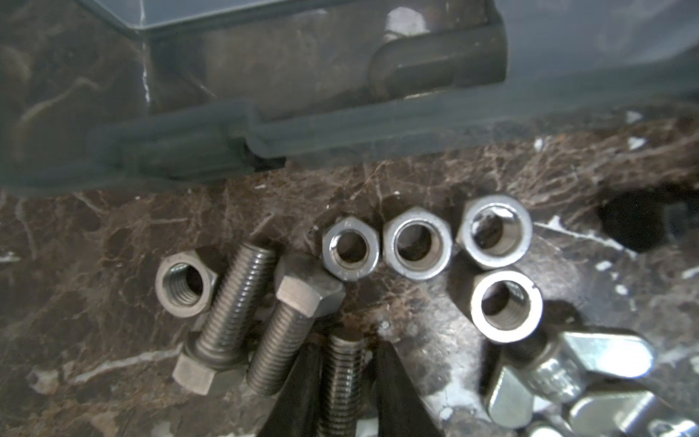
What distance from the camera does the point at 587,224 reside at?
0.093 metres

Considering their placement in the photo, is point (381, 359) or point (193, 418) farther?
point (193, 418)

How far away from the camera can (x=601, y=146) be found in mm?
91

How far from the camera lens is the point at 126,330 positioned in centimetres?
11.2

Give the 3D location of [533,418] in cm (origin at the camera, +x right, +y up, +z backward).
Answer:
(7.3, -7.4, -9.6)

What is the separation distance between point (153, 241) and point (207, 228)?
0.087ft

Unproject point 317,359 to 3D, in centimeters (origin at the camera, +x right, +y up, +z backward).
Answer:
(-1.0, -4.6, -8.6)

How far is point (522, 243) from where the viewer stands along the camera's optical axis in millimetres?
83

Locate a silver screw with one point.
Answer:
(342, 381)

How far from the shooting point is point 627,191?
0.089 meters

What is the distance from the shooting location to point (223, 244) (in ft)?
0.350

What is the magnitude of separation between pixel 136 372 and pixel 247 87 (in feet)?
0.422

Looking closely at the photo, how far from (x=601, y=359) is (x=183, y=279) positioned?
0.156m

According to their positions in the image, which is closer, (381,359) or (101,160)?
(101,160)

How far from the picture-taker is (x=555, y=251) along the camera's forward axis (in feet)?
0.308

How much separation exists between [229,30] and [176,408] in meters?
0.155

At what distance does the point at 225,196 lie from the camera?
106 millimetres
